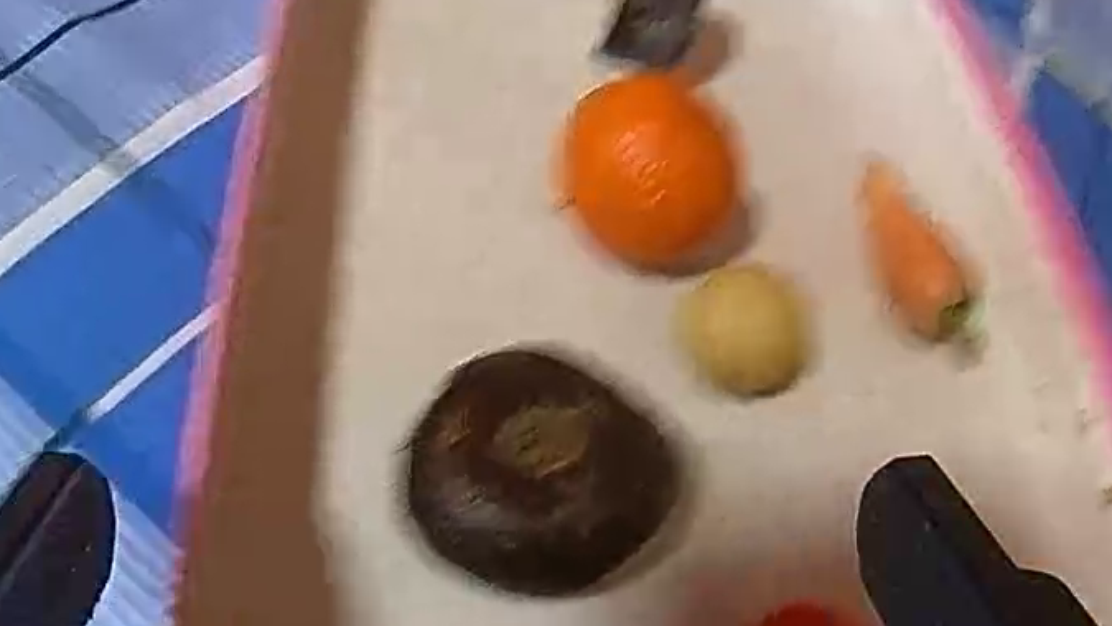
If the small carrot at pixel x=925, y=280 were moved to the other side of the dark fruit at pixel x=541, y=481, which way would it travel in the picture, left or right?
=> Left
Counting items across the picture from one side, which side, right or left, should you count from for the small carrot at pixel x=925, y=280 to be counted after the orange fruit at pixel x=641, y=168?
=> Left
